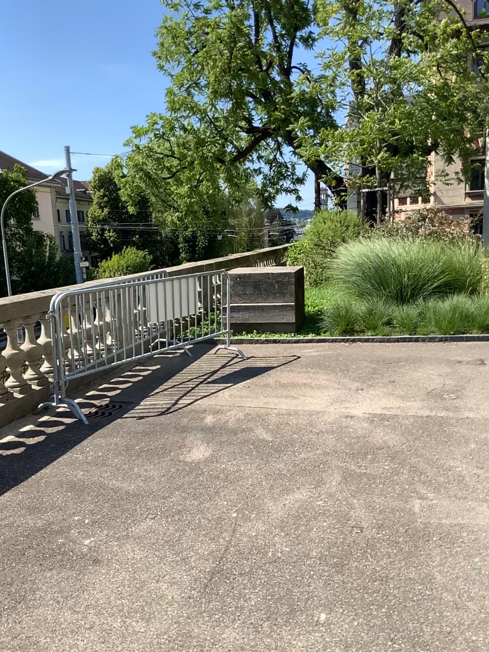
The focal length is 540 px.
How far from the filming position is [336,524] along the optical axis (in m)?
2.82

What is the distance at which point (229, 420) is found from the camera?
14.9 feet

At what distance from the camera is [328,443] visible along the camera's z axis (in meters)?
3.87

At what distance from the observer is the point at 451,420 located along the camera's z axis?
161 inches

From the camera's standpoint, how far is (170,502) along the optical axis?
3.20 meters

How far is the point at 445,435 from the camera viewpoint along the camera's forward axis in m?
3.82

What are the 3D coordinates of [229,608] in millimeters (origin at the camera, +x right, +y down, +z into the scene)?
(-59, 1195, 2232)

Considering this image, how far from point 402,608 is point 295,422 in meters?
2.21

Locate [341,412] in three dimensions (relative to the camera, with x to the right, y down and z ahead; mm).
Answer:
(807, 773, 4465)

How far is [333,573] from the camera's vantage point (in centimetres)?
242

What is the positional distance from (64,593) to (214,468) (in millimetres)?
1375

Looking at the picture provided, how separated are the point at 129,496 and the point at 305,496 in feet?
3.51

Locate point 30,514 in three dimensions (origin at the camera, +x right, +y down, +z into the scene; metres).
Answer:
(-1.24, 1.14, 3.16)

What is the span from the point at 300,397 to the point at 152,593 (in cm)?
282

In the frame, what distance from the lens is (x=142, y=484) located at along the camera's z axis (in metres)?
3.46

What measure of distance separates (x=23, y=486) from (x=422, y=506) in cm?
249

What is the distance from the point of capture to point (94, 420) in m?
4.75
